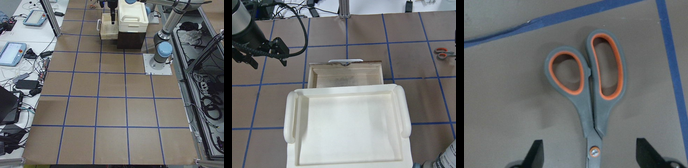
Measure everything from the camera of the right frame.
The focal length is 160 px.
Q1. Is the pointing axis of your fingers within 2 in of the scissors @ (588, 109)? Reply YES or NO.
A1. YES

